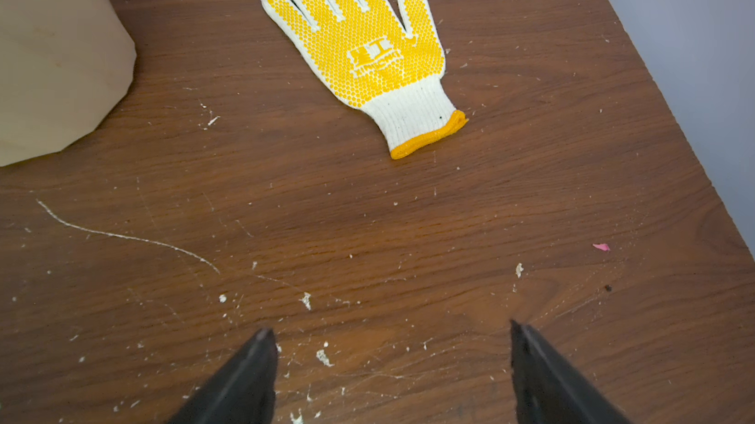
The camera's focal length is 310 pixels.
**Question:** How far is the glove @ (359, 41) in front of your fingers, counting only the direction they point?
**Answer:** Something like 25.3 cm.

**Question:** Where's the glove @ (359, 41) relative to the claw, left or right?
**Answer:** Hmm, left.

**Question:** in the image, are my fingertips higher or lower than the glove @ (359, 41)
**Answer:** The fingertips are lower in the image.

